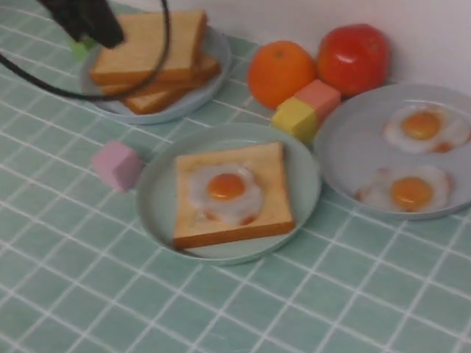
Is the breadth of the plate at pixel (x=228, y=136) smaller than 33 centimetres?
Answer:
Yep
